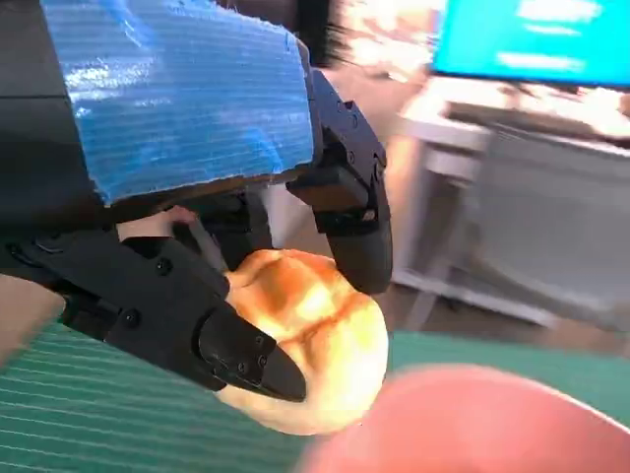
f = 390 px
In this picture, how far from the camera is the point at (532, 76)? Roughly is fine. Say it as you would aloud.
one hundred eleven centimetres
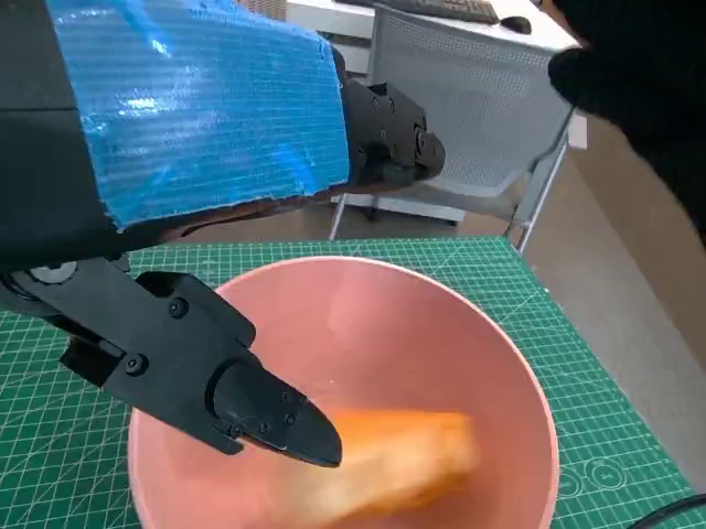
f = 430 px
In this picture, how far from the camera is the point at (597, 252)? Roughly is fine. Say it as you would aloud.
one hundred eighty-six centimetres
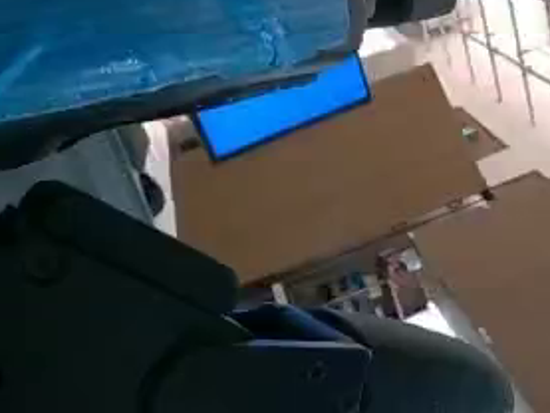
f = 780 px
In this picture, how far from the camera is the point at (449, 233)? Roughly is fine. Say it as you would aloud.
three hundred eighty-four centimetres
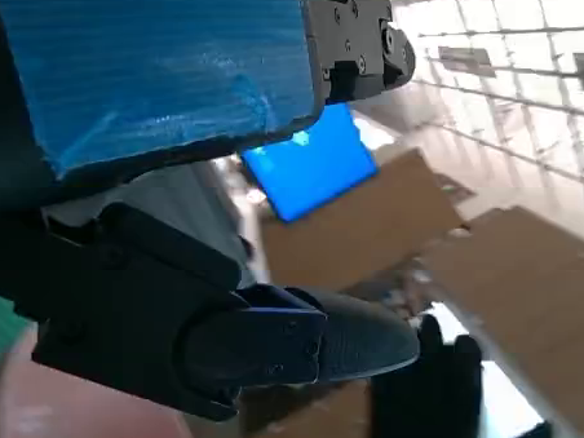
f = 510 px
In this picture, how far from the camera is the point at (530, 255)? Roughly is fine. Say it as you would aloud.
three hundred thirty-five centimetres
